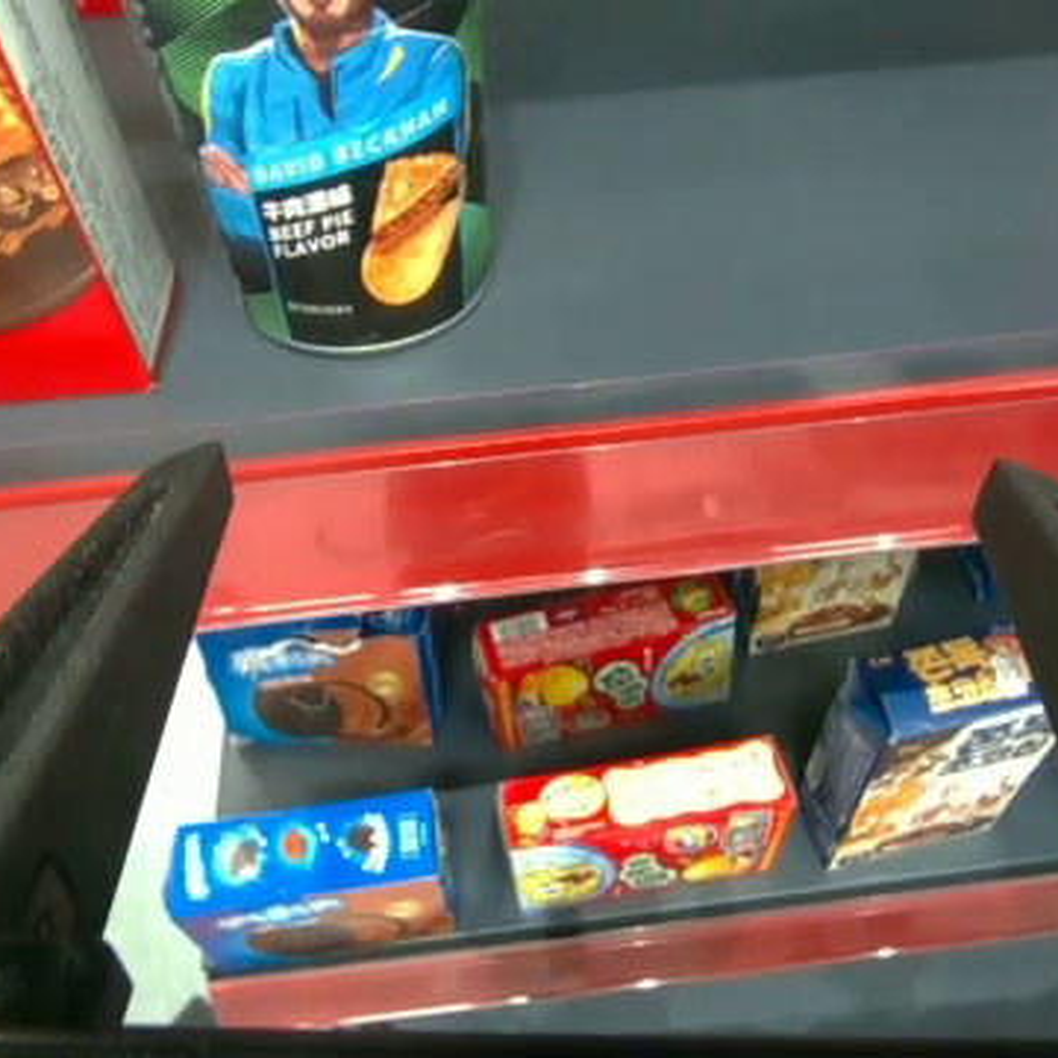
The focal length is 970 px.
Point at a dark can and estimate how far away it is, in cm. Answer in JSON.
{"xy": [321, 86], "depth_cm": 18.7}
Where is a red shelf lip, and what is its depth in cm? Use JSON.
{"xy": [909, 924], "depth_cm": 55.8}
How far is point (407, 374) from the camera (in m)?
0.230
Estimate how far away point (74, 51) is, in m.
0.200
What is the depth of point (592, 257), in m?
0.255
